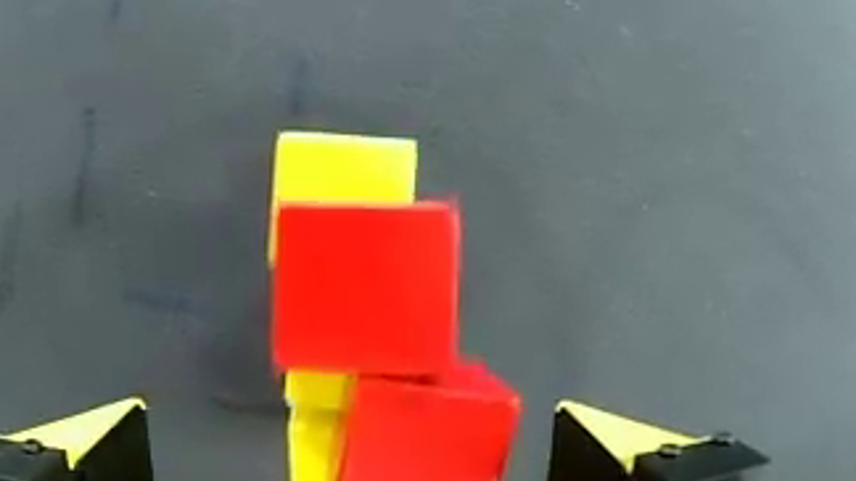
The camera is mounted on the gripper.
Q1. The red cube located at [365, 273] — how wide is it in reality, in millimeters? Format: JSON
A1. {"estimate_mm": 31}

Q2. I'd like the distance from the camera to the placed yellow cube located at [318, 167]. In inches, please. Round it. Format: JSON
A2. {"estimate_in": 5}

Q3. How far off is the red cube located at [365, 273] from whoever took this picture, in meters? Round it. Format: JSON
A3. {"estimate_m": 0.09}

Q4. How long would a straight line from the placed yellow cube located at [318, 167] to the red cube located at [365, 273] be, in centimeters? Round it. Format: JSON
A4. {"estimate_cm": 4}

